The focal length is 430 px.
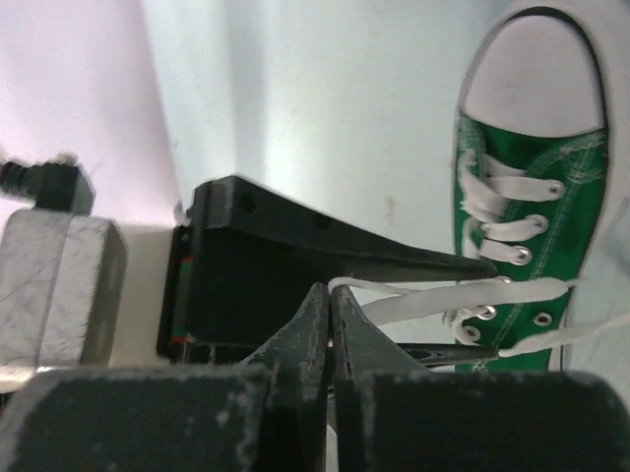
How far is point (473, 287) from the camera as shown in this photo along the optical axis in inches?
7.42

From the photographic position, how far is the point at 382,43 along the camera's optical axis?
29.2 cm

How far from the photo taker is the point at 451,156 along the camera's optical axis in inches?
10.96

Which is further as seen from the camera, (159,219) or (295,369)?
(159,219)

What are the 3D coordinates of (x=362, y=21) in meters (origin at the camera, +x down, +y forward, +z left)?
(-0.153, 0.299, -0.034)

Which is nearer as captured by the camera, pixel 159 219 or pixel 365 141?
pixel 365 141

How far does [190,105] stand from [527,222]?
0.52 meters

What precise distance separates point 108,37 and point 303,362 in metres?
0.71

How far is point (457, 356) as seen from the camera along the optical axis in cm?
18.5

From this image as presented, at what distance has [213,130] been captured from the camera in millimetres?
569

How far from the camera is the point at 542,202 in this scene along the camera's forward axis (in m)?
0.19

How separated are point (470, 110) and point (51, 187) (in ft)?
0.62

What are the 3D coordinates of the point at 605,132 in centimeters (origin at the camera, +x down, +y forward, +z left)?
(-4.3, 17.0, -12.1)

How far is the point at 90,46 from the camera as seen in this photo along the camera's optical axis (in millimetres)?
627

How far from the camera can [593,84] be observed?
0.17 metres

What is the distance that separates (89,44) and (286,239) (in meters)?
0.62

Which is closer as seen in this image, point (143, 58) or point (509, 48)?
point (509, 48)

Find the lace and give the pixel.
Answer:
(464, 293)

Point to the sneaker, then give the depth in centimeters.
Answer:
(527, 197), 18.9 centimeters
